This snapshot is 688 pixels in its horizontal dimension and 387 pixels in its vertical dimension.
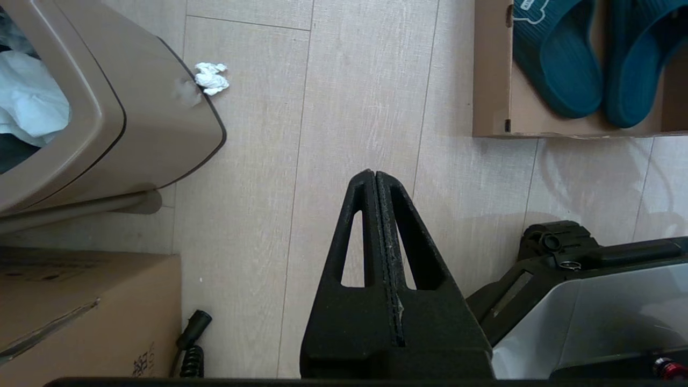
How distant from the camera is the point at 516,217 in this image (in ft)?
2.060

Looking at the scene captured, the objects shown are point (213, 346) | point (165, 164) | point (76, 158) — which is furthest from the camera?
point (213, 346)

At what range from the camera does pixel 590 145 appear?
613 mm

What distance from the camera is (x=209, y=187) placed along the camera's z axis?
614 mm

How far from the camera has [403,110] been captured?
604 millimetres

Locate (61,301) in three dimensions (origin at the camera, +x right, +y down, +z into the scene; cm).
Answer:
(-31.9, 11.6, 39.3)

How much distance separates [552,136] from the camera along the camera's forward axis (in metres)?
0.563

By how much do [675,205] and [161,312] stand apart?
36.02 inches

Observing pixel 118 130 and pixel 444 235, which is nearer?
pixel 118 130

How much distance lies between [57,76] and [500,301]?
488 mm

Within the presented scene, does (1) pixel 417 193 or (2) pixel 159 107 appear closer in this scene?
(2) pixel 159 107

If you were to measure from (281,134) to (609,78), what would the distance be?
0.553 m

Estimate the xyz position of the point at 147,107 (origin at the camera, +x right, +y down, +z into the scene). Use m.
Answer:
(-0.194, -0.091, 0.345)

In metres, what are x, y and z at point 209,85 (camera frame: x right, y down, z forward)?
(-0.219, -0.186, 0.573)

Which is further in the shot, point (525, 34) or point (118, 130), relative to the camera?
point (525, 34)

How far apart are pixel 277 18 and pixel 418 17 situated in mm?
237

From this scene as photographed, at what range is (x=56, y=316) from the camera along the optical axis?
355 mm

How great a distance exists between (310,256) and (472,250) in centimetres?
29.4

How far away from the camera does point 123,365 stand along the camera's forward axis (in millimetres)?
463

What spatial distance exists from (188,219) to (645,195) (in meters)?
0.821

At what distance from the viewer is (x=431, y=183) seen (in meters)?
0.620

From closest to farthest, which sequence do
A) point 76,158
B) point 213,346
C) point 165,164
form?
point 76,158, point 165,164, point 213,346

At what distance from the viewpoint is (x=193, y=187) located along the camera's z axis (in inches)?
24.12
